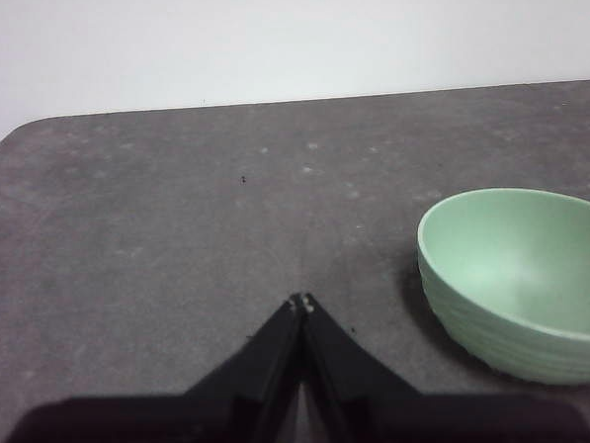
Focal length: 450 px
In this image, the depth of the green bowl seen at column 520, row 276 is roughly 34cm.
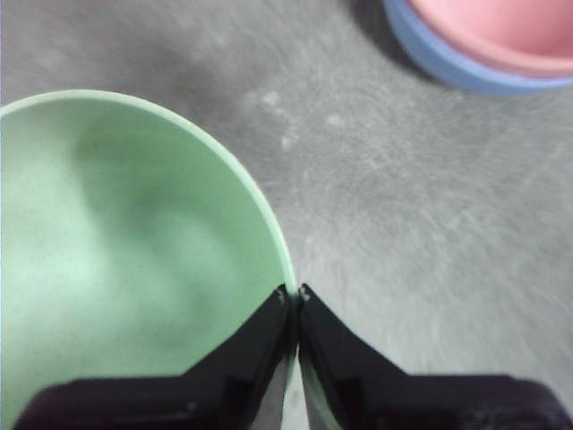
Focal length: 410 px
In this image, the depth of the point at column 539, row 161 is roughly 27cm.
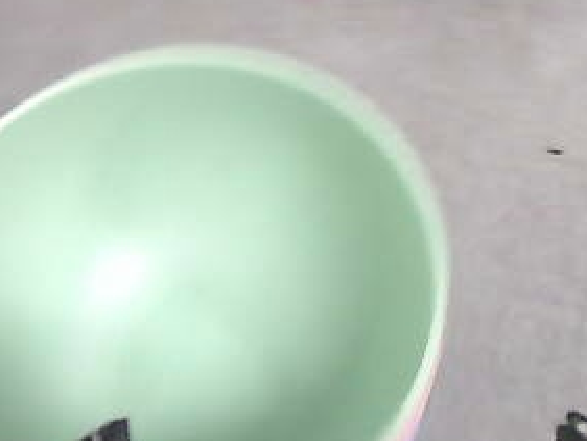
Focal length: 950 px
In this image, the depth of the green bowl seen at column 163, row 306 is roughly 32cm.
